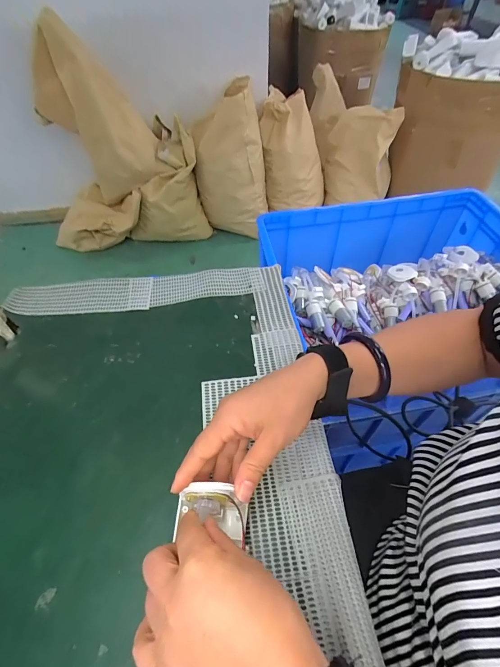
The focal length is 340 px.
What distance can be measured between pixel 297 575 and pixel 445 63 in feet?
5.734

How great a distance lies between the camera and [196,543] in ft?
0.720

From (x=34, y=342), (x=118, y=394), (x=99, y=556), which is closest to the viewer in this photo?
(x=99, y=556)

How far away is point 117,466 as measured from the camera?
351 mm

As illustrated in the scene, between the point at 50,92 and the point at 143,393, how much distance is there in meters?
1.581

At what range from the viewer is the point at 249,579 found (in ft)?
0.671

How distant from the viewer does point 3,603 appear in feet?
0.919

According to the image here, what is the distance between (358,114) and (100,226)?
134.6cm

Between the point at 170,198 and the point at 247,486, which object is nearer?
the point at 247,486

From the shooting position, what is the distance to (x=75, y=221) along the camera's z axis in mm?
1706

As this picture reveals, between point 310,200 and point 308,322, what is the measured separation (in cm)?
128.8

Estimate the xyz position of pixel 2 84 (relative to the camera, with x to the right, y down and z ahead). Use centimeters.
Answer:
(-121.8, -122.4, 164.7)

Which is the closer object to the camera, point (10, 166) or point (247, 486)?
point (247, 486)

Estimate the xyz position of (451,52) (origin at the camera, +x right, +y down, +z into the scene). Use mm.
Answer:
(773, -1079, 1288)

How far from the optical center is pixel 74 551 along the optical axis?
30.4cm

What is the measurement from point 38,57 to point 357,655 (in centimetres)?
187.7

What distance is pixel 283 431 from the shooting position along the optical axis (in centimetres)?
27.6

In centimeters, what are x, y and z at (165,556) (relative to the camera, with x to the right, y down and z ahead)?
(-5.8, 15.3, 23.0)

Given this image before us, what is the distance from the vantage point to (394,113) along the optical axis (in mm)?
1421

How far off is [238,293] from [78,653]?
41.3cm

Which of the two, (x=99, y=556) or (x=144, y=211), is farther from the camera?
(x=144, y=211)

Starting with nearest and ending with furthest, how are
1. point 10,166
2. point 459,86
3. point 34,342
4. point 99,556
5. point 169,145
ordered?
point 99,556
point 34,342
point 459,86
point 169,145
point 10,166

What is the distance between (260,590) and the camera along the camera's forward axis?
0.202 metres
